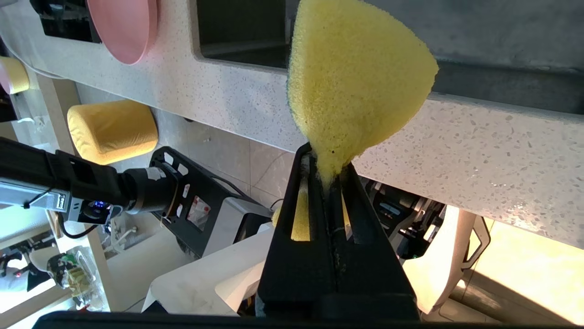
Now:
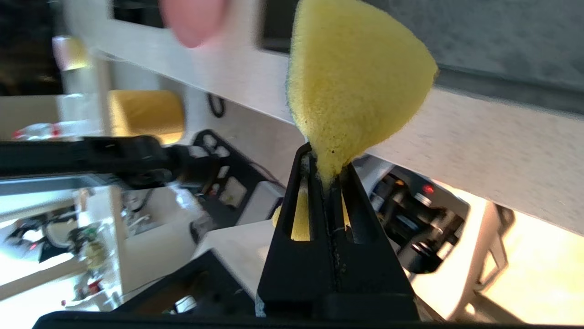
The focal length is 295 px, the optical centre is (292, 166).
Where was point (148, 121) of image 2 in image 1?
[118, 133]
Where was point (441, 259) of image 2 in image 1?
[428, 242]
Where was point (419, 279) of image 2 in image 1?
[407, 263]
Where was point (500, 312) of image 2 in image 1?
[489, 284]
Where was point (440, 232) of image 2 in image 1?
[422, 213]
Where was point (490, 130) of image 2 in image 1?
[447, 132]
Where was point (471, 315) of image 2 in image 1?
[463, 289]
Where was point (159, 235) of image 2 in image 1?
[146, 249]
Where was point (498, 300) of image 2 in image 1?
[487, 273]
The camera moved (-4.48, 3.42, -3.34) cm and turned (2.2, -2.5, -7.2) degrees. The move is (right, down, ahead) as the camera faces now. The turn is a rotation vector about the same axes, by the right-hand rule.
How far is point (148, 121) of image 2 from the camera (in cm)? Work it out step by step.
In image 1: (118, 133)
Lens distortion: small
Without the rotation = (118, 133) rotated by (-2.2, 2.5, 7.2) degrees = (140, 125)
Disparity in x = 140 - 148 = -8 px, too small to triangulate
Depth ~ 213.2 cm
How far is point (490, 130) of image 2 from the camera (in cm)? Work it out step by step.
In image 1: (447, 132)
Lens distortion: small
Without the rotation = (447, 132) rotated by (-2.2, 2.5, 7.2) degrees = (466, 164)
Disparity in y = 164 - 130 = 34 px
Pixels from centre = 164 - 166 = -2 px
Depth = (focal length * move down - pixels from centre * move ahead) / disparity = (295 * 3.42 - (-2) * (-3.34)) / 34 = (1008.9 - 6.68) / 34 = 1002.22 / 34 = 29.5 cm
